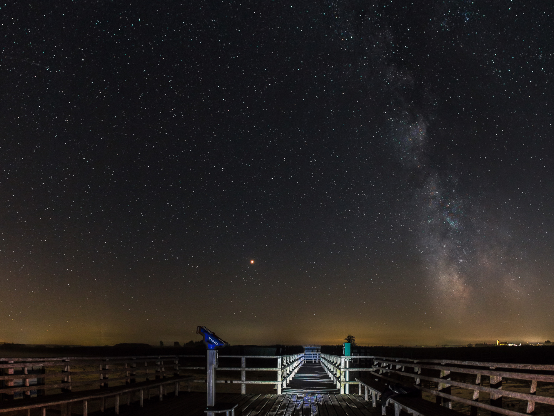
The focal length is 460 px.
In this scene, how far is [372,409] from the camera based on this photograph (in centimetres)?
999

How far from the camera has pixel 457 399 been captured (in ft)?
22.2

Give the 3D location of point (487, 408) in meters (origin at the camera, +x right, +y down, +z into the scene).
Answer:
(2.56, 2.45, 5.57)

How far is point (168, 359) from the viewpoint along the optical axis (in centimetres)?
1314

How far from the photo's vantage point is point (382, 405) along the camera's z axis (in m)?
8.42

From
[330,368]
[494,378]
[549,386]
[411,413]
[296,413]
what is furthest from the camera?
[549,386]

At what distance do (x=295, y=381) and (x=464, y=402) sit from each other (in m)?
13.2

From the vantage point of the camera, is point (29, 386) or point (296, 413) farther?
point (296, 413)

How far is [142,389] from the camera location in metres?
10.4

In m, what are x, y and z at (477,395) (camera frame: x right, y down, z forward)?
(2.82, 2.65, 6.46)

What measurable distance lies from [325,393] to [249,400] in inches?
112

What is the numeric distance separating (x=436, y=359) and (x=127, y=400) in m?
7.13

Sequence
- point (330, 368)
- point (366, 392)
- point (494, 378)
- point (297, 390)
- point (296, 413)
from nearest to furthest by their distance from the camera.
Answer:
1. point (494, 378)
2. point (296, 413)
3. point (366, 392)
4. point (297, 390)
5. point (330, 368)

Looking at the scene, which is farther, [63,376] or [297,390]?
[297,390]

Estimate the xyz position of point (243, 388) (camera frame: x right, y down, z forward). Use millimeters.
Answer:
(-958, 5215, 13241)

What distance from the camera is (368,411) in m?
9.77

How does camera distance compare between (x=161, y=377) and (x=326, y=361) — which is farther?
(x=326, y=361)

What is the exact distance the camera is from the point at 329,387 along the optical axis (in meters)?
15.9

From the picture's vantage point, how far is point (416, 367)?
884 cm

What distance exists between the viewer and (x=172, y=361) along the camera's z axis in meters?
14.6

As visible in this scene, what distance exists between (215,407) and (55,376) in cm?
374

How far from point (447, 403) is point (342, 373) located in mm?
5979

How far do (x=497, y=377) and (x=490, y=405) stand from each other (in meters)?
0.41
